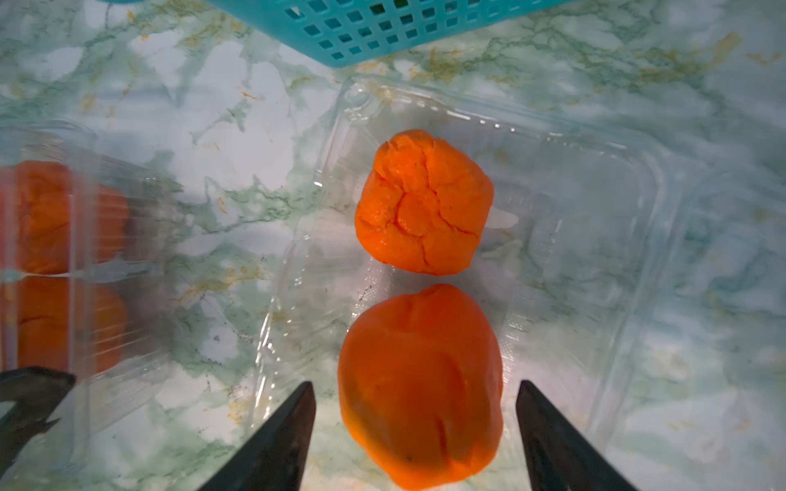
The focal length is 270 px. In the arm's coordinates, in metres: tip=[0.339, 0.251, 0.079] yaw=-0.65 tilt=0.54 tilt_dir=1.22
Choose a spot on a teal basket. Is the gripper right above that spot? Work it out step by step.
Teal basket: at (342, 33)
Going straight down, the gripper lands at: (410, 391)
Gap right in the image ≈ -0.040 m
Gap up in the image ≈ 0.148 m
Image right, in the arm's axes = (cos(yaw), sin(yaw)) = (cos(-0.65), sin(-0.65)) = (0.796, -0.605)
Image up, in the arm's axes = (-sin(yaw), cos(yaw)) = (0.605, 0.796)
Move = gap right × image right + gap up × image up = -0.040 × (0.796, -0.605) + 0.148 × (0.605, 0.796) = (0.058, 0.142) m
Goal = tip + move = (0.339, 0.251) + (0.058, 0.142) = (0.397, 0.393) m
Distance to move = √(0.058² + 0.142²) = 0.153 m
Lined up (within 0.02 m)? 0.153 ≥ 0.02, so no
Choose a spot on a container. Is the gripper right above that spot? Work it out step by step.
Container: at (561, 275)
Going straight down, the gripper lands at: (410, 391)
Gap right in the image ≈ 0.072 m
Gap up in the image ≈ 0.036 m
Image right, in the arm's axes = (cos(yaw), sin(yaw)) = (cos(-0.65), sin(-0.65)) = (0.796, -0.605)
Image up, in the arm's axes = (-sin(yaw), cos(yaw)) = (0.605, 0.796)
Move = gap right × image right + gap up × image up = 0.072 × (0.796, -0.605) + 0.036 × (0.605, 0.796) = (0.079, -0.015) m
Goal = tip + move = (0.339, 0.251) + (0.079, -0.015) = (0.418, 0.236) m
Distance to move = √(0.079² + (-0.015)²) = 0.080 m
Lined up (within 0.02 m)? 0.080 ≥ 0.02, so no
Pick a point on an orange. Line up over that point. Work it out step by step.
Orange: at (427, 197)
Going straight down, the gripper lands at: (410, 391)
Gap right in the image ≈ 0.003 m
Gap up in the image ≈ 0.069 m
Image right, in the arm's axes = (cos(yaw), sin(yaw)) = (cos(-0.65), sin(-0.65)) = (0.796, -0.605)
Image up, in the arm's axes = (-sin(yaw), cos(yaw)) = (0.605, 0.796)
Move = gap right × image right + gap up × image up = 0.003 × (0.796, -0.605) + 0.069 × (0.605, 0.796) = (0.044, 0.053) m
Goal = tip + move = (0.339, 0.251) + (0.044, 0.053) = (0.383, 0.304) m
Distance to move = √(0.044² + 0.053²) = 0.069 m
Lined up before the move (within 0.02 m)? 0.069 ≥ 0.02, so no
